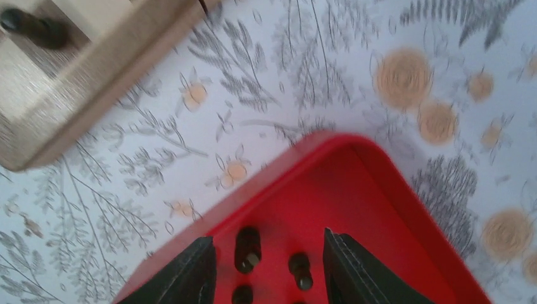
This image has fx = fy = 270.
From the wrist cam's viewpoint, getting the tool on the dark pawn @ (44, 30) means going up.
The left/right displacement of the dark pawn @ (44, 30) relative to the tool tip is 113 millimetres left.
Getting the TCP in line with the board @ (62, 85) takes 117 millimetres left and 43 millimetres up.
